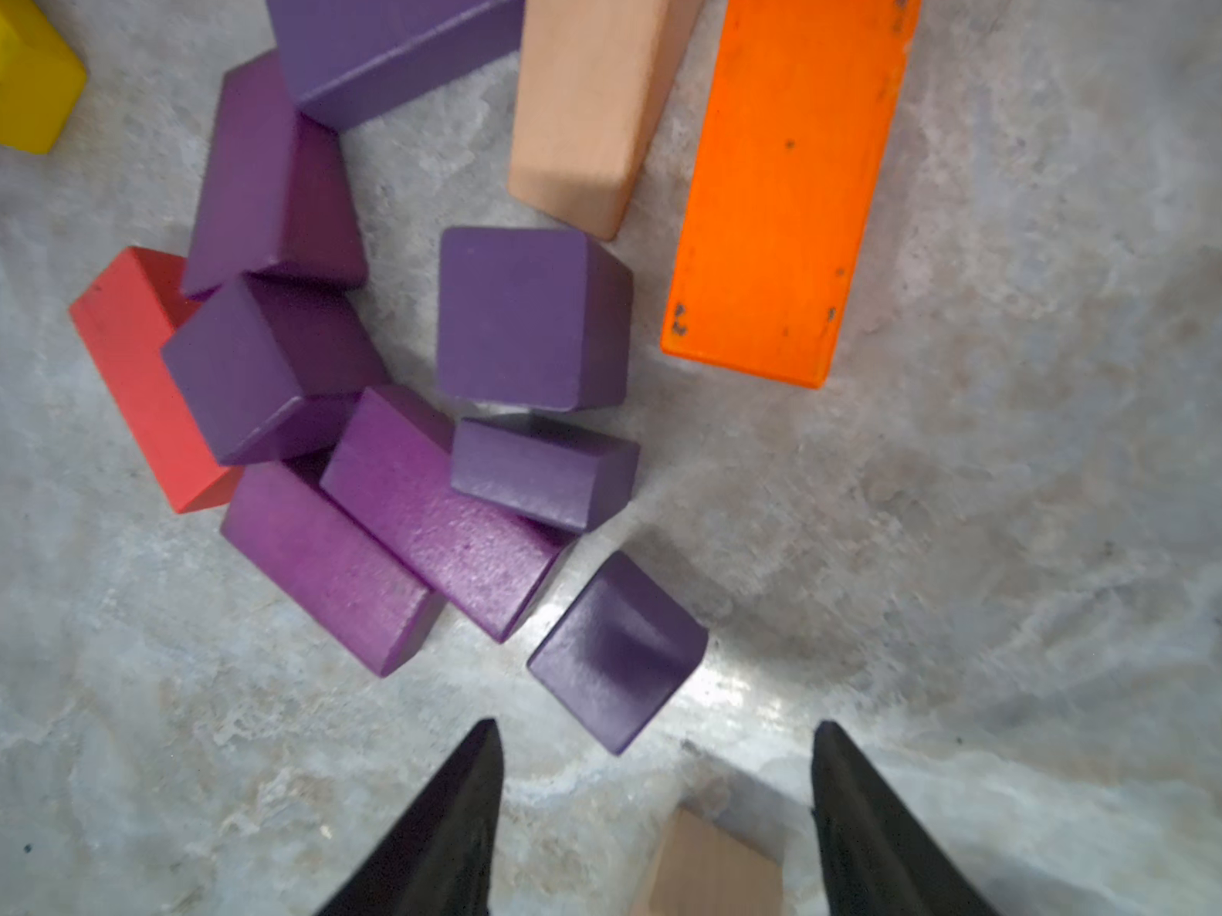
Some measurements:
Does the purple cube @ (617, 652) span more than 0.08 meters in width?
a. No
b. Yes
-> a.
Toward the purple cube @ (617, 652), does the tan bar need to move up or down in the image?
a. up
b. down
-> a.
